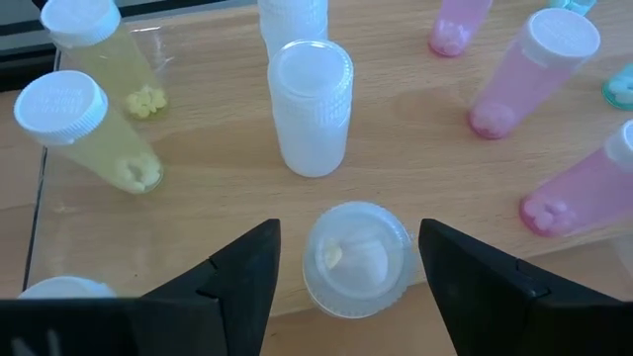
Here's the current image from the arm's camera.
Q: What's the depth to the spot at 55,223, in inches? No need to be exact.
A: About 6 inches from the camera.
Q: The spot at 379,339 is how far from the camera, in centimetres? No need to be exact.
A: The depth is 17 centimetres.
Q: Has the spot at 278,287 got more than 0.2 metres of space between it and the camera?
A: Nope.
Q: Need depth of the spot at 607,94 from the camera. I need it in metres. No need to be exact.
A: Roughly 0.18 metres from the viewpoint.
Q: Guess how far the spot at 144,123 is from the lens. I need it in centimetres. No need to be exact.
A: The depth is 18 centimetres.
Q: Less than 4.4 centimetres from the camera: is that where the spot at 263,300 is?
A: Nope.
